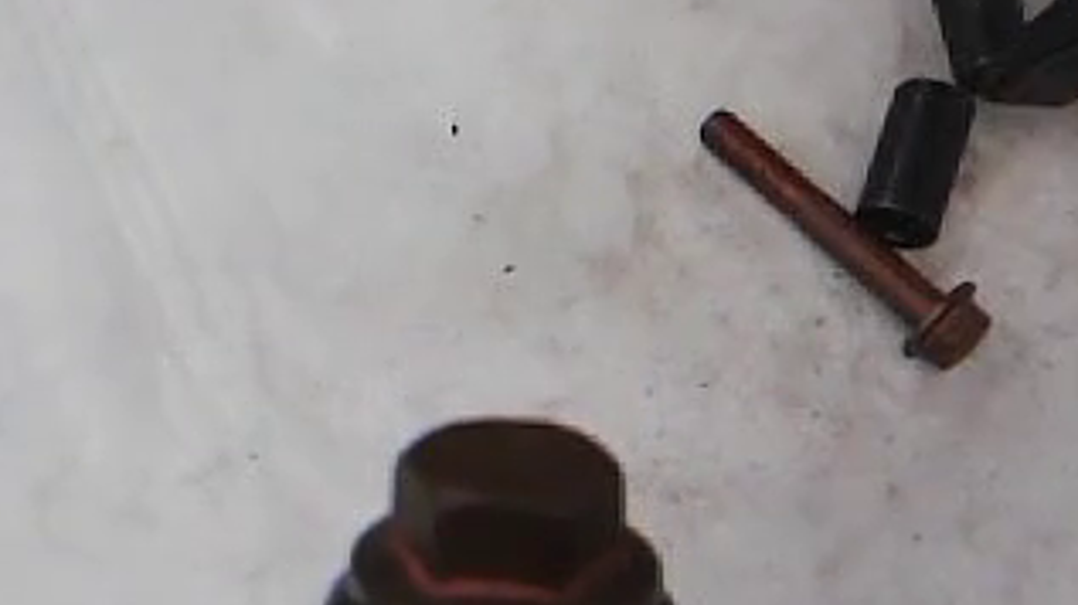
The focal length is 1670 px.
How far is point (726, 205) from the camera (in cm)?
36.6
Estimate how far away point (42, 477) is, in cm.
33.9
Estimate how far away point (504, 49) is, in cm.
38.3
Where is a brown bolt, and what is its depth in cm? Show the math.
Position in the image: (943, 324)
Edge pixels: (733, 112), (971, 350)
Size in the image = √((971 - 733)² + (350 - 112)²) = 337 px
True size ≈ 7.2 cm
Depth = focal length · true size / size in the image = 1670 · 7.2 / 337 = 35.7 cm
